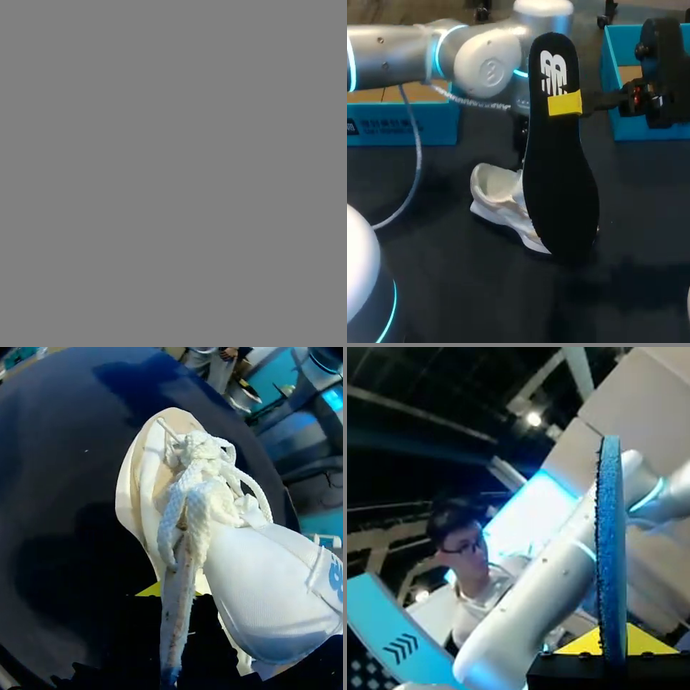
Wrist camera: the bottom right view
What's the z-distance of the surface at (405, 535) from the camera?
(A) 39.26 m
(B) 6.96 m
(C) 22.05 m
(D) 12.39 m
B
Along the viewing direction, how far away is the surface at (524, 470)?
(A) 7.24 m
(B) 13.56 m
A
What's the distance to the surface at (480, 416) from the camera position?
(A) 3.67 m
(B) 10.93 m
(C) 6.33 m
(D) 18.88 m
C
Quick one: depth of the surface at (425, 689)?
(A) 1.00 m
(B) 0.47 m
B
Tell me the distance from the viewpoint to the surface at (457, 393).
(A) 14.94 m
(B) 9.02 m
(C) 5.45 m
C
